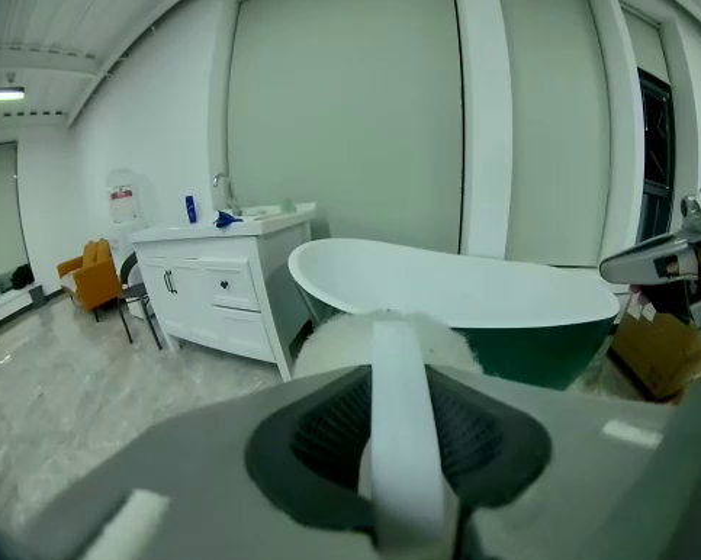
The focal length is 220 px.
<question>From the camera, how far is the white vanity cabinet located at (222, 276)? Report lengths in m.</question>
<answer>0.860 m</answer>
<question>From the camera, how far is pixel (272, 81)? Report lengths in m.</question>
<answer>1.046 m</answer>
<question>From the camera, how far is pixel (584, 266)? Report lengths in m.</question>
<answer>0.911 m</answer>
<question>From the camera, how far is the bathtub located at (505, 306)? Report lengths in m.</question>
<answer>0.921 m</answer>
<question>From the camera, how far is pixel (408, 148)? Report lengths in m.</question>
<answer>0.999 m</answer>
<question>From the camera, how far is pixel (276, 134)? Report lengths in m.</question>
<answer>1.168 m</answer>
